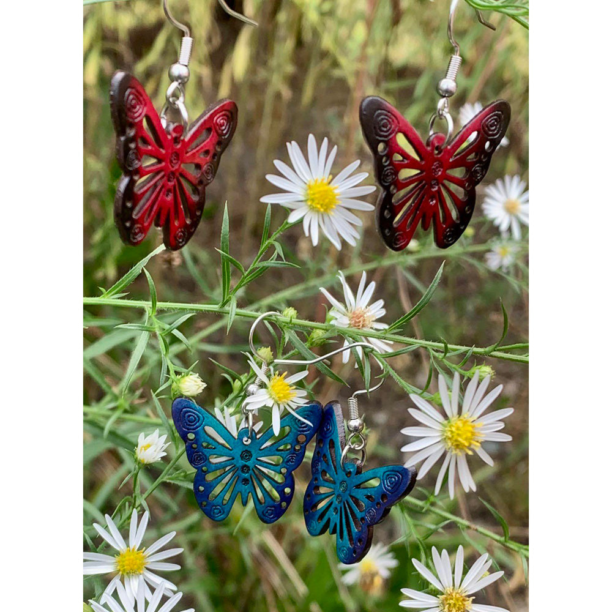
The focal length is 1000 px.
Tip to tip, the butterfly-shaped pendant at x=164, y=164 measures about 0.027 meters.
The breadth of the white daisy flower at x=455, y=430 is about 0.021 meters.
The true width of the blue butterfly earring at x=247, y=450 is 0.024 meters.
